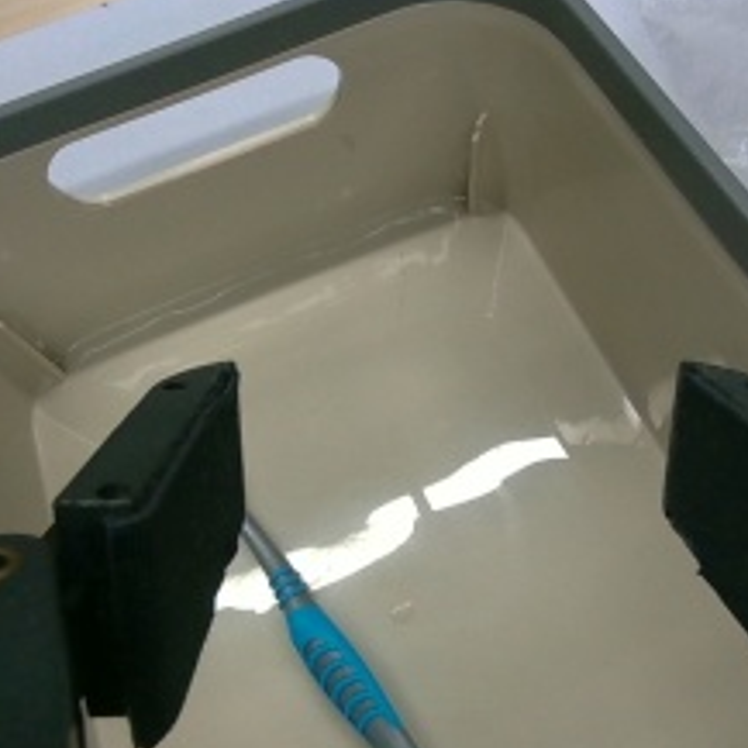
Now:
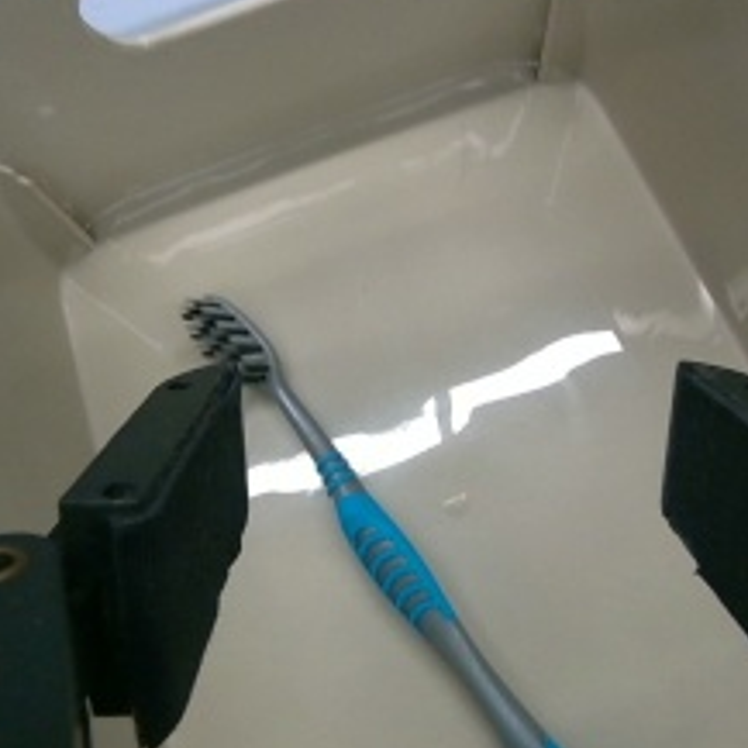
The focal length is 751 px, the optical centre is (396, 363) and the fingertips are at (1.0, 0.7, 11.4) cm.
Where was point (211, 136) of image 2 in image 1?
[171, 275]
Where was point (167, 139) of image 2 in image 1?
[130, 280]
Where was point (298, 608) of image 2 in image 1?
[250, 722]
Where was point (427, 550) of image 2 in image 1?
[373, 658]
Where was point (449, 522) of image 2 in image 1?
[395, 630]
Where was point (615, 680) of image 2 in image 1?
out of view
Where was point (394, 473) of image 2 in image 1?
[342, 586]
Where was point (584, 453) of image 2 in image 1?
[522, 557]
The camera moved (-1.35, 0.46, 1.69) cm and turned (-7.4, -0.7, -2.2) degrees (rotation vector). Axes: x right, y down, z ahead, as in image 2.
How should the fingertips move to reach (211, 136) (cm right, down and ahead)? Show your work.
Match in image 1: (171, 275)
Lens distortion: small
With the camera's turn undone = (171, 275) rotated by (7.4, 0.7, 2.2) degrees = (181, 166)
Parallax in x = 181 - 211 = -30 px
Pixels from centre = 181 - 396 = -215 px
Depth = (focal length * move right - pixels from centre * move ahead) / parallax = (751 * (-1.35) - (-215) * 1.69) / (-30) = (-1013.85 - (-363.35)) / (-30) = -650.5 / (-30) = 21.7 cm
Right of the camera = (x - centre x) * depth / focal length = (211 - 396) * 21.7 / 751 = -5.3 cm
Down from the camera = (y - centre y) * depth / focal length = (136 - 363) * 21.7 / 751 = -6.6 cm
Offset = (right, down, depth) - fingertips = (-5.3, -6.6, 21.7) - (1.0, 0.7, 11.4) = (-6.3, -7.3, 10.3) cm
Between the fingers? no
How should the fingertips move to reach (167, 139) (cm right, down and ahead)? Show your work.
Match in image 1: (130, 280)
Lens distortion: small
With the camera's turn undone = (130, 280) rotated by (7.4, 0.7, 2.2) degrees = (139, 170)
Parallax in y = 170 - 139 = 31 px
Pixels from centre = 170 - 363 = -193 px
Depth = (focal length * move down - pixels from centre * move ahead) / parallax = (751 * 0.46 - (-193) * 1.69) / 31 = (345.46 - (-326.17)) / 31 = 671.63 / 31 = 21.7 cm
Right of the camera = (x - centre x) * depth / focal length = (167 - 396) * 21.7 / 751 = -6.6 cm
Down from the camera = (y - centre y) * depth / focal length = (139 - 363) * 21.7 / 751 = -6.5 cm
Offset = (right, down, depth) - fingertips = (-6.6, -6.5, 21.7) - (1.0, 0.7, 11.4) = (-7.6, -7.2, 10.3) cm
Between the fingers? no
